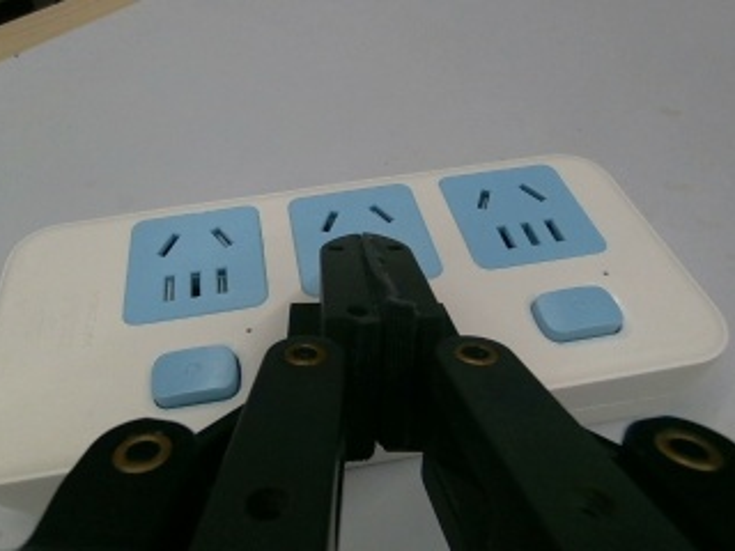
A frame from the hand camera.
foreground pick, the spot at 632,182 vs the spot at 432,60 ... spot at 632,182
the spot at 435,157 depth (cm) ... 19.3
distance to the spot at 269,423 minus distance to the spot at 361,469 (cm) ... -5.4
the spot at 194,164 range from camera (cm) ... 19.0
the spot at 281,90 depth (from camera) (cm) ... 22.2
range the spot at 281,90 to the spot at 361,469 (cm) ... 17.1
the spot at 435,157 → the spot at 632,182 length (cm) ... 7.0
